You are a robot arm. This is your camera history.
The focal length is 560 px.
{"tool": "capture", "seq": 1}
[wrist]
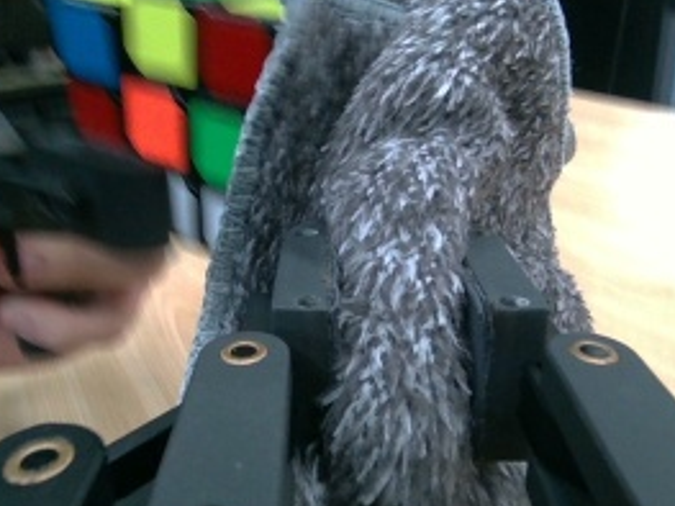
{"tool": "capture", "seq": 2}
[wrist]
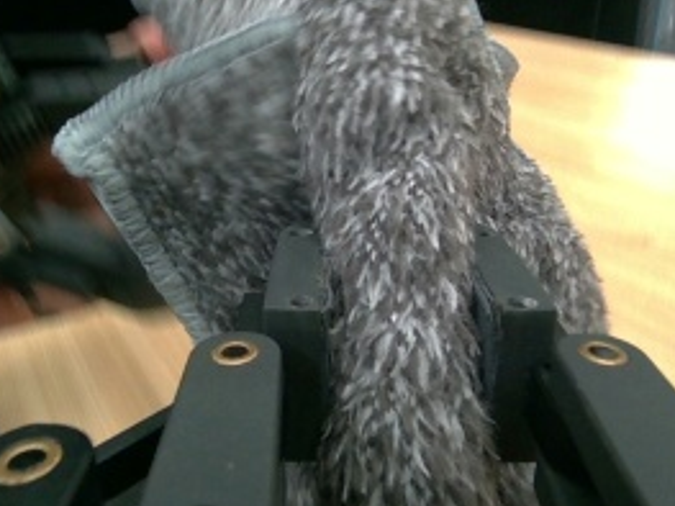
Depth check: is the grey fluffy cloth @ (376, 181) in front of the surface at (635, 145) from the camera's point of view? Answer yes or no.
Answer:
yes
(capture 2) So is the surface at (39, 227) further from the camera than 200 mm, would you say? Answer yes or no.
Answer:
no
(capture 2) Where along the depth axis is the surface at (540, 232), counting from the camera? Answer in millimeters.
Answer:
105 mm or so.
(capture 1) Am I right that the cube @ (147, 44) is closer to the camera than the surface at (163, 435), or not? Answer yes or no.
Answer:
no
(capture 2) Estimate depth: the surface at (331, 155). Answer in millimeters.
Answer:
That's 90 mm.
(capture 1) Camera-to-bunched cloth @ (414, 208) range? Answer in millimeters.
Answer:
Approximately 86 mm.
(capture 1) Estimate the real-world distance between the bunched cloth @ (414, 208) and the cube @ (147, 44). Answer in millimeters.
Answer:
61 mm
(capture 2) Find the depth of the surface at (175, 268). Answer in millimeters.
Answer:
Depth: 102 mm.
